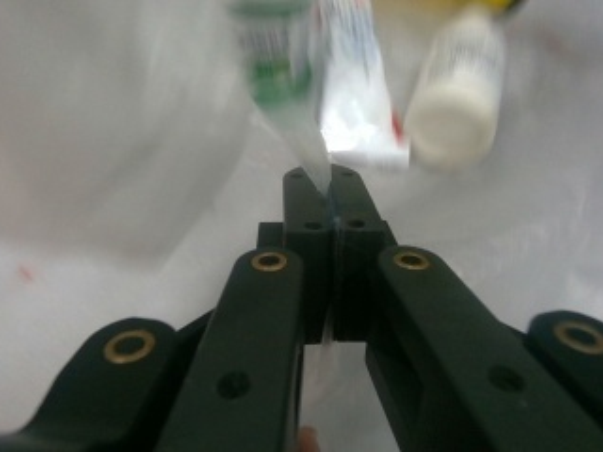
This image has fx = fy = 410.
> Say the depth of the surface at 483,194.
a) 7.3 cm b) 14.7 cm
b) 14.7 cm
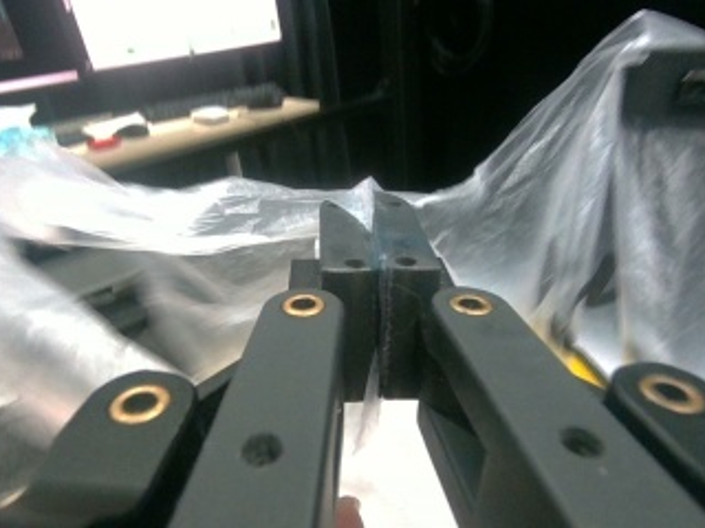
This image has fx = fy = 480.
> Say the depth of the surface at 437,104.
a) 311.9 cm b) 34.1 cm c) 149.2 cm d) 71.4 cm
c) 149.2 cm
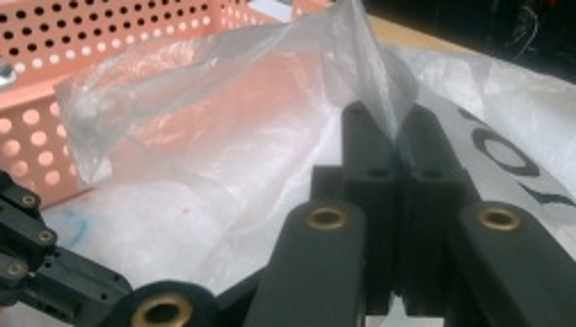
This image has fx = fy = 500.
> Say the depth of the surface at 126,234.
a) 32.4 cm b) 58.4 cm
a) 32.4 cm
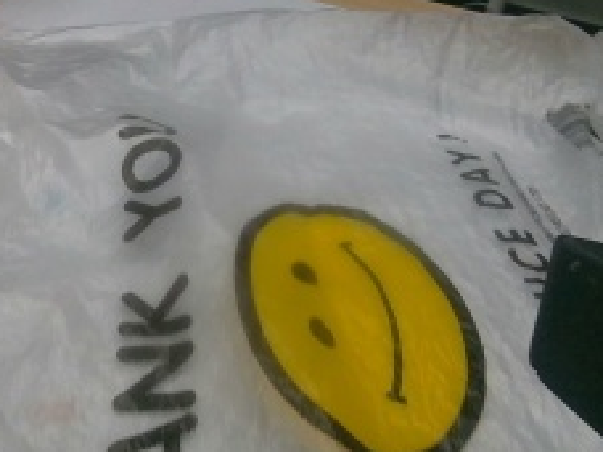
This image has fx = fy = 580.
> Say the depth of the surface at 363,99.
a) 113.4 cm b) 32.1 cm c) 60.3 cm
b) 32.1 cm
